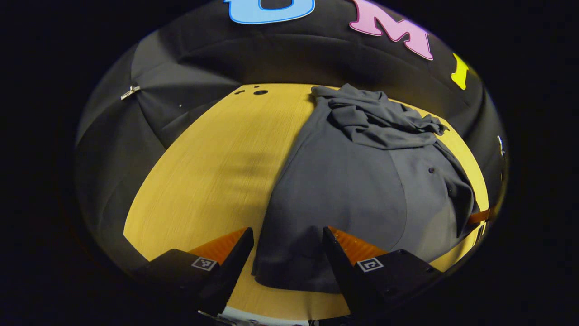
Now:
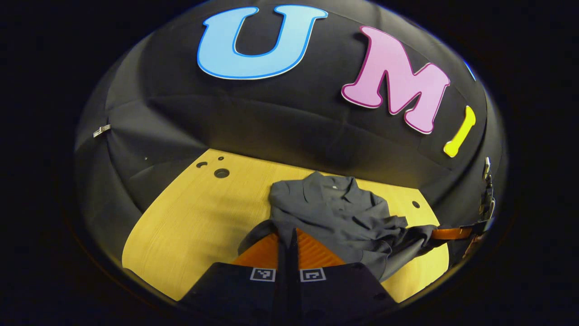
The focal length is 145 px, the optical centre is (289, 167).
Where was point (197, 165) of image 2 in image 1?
[234, 93]
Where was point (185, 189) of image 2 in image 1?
[228, 110]
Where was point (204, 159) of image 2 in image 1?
[240, 89]
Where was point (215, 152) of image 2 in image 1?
[250, 85]
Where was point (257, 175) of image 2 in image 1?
[293, 92]
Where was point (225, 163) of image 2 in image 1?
[261, 88]
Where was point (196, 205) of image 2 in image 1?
[241, 115]
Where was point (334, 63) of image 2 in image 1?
[338, 9]
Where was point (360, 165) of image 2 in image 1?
[384, 81]
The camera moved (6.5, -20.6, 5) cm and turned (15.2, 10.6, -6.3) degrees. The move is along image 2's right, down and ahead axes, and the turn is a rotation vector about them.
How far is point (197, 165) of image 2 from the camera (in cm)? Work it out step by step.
In image 1: (234, 93)
Lens distortion: too large to triangulate
Depth by eye ≈ 46.7 cm
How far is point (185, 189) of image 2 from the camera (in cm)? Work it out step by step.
In image 1: (228, 110)
Lens distortion: too large to triangulate
Depth by eye ≈ 36.8 cm
